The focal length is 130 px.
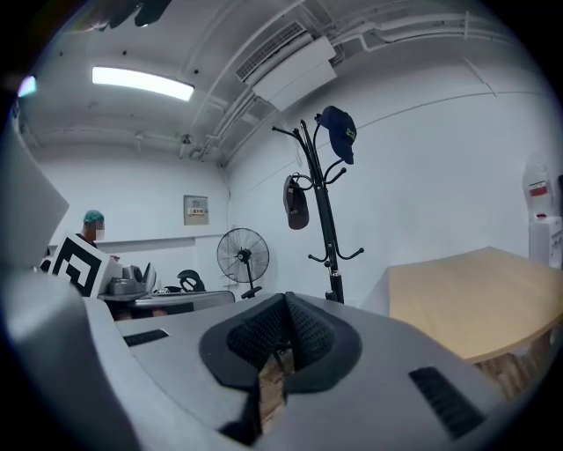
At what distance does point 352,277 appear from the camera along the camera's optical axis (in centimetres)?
127.6

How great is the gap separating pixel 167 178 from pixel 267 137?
6.821 feet

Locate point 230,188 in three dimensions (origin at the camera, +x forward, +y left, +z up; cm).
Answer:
(283.8, 119.1, 85.9)

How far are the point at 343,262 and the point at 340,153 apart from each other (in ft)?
3.873

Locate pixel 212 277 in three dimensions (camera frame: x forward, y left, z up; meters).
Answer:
(2.362, 1.407, -1.009)

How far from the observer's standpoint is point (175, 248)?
2010 mm

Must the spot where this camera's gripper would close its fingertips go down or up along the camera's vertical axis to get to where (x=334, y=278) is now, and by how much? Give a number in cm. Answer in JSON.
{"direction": "down", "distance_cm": 17.6}

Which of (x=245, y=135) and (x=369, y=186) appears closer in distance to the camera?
(x=369, y=186)

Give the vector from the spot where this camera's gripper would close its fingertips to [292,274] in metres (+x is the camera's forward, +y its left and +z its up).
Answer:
(1.690, -0.132, -0.622)

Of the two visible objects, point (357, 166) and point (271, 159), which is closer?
point (357, 166)

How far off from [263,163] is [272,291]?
2161 mm

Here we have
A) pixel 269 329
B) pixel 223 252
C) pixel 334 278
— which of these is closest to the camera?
pixel 269 329

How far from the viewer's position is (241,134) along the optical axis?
2.263m

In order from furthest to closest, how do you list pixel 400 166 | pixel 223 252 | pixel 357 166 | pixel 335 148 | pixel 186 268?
pixel 186 268 → pixel 223 252 → pixel 357 166 → pixel 400 166 → pixel 335 148

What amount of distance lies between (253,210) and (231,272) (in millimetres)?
1113

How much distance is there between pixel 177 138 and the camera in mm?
1871

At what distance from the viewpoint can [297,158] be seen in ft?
5.567

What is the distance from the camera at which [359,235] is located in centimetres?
123.1

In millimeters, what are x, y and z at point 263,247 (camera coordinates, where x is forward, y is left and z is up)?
(2094, 320, -336)

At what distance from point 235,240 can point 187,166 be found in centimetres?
198.6

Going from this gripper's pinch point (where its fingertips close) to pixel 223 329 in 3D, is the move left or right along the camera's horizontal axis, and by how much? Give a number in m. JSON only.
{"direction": "left", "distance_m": 0.023}

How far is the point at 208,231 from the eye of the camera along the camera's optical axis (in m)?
2.469

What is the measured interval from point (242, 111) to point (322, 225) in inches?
93.04

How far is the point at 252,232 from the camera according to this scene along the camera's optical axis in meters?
2.132

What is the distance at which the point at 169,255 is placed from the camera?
1.906 metres

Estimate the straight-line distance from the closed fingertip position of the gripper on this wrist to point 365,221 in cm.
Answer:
136.1
